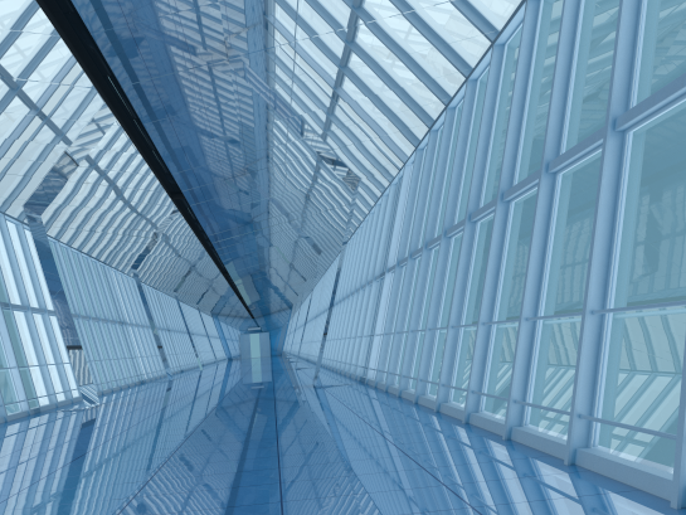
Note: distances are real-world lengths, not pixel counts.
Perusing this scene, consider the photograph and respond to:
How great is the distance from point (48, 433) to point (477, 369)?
732 cm

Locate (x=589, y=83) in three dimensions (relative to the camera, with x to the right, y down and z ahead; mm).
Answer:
(6648, -4590, 28534)

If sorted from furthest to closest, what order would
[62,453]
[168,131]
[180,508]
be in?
[168,131]
[62,453]
[180,508]

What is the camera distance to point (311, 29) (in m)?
10.8

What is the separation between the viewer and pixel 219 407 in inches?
762

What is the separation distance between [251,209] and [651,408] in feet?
32.5

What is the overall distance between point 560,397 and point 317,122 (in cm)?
907

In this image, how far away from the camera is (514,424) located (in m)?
9.64

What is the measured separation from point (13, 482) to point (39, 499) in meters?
1.48

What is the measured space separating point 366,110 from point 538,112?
458 inches

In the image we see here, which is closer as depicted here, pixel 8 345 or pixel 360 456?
pixel 360 456

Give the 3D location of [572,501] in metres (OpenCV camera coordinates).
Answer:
(1.20, 1.22, 6.12)

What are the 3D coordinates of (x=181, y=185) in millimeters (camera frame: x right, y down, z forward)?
(-2711, -1205, 18229)

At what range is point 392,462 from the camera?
8.69 metres

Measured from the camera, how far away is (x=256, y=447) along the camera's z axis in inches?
434

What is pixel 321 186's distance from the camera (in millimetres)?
23664

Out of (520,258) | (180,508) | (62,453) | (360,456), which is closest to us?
(180,508)

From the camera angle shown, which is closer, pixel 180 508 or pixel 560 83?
pixel 180 508

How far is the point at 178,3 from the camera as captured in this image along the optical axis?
880cm

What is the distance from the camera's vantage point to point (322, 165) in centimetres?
2058

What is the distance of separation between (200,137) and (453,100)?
4.68 m

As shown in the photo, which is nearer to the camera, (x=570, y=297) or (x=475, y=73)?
(x=475, y=73)

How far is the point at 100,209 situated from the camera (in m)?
22.8
